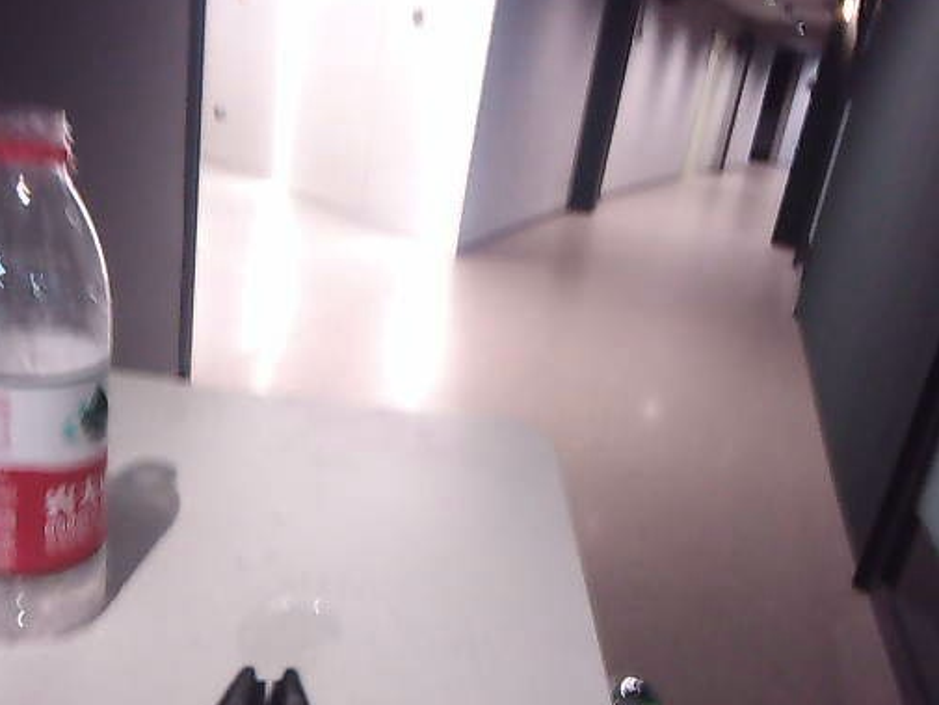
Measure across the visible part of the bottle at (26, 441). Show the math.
Physical size ≈ 22.5 cm
Edge pixels: (26, 108), (26, 635)
Apparent size = 635 - 108 = 527 px
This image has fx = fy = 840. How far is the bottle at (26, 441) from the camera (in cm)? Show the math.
Depth = focal length × physical size / apparent size = 840 × 22.5 / 527 = 35.9 cm
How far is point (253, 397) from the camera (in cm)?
69.5
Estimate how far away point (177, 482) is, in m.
0.541
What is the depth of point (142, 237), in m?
2.351
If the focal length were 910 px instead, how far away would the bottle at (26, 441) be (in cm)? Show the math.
Depth = focal length × physical size / apparent size = 910 × 22.5 / 527 = 38.9 cm
